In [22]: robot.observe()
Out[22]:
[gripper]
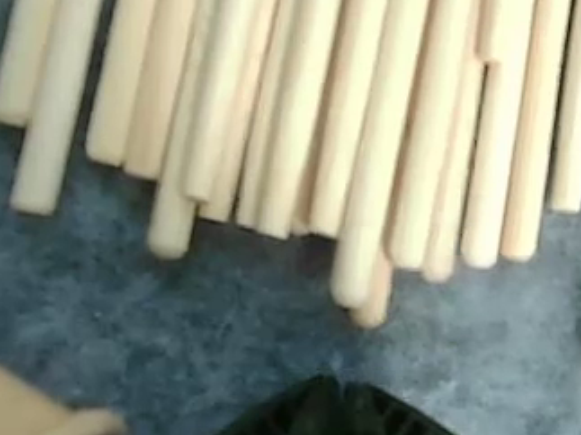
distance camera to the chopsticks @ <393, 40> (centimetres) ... 13
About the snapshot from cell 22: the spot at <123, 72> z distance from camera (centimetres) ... 13
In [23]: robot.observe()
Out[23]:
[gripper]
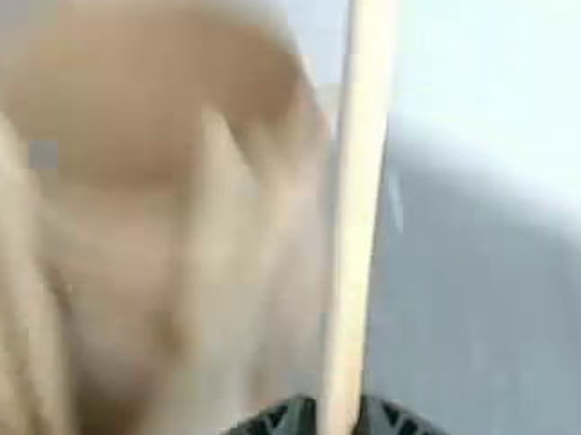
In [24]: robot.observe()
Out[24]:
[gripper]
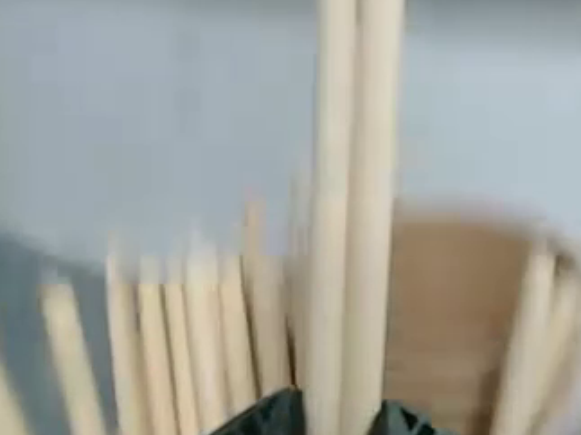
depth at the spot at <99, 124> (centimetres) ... 58
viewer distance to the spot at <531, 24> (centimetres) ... 38
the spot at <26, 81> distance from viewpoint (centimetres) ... 61
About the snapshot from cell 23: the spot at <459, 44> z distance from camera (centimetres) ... 41
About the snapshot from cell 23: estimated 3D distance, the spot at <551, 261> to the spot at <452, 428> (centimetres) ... 11
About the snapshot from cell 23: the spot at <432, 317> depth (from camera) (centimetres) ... 36
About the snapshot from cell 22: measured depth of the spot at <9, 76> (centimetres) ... 14
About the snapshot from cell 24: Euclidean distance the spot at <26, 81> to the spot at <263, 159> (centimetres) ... 21
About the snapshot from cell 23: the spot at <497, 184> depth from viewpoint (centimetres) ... 42
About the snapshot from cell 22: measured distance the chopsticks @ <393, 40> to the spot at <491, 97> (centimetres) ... 2
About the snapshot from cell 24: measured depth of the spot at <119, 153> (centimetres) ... 57
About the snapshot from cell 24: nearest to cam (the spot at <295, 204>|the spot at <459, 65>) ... spot at <459, 65>
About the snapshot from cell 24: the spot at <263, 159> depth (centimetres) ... 50
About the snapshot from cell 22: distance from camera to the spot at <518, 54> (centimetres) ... 14
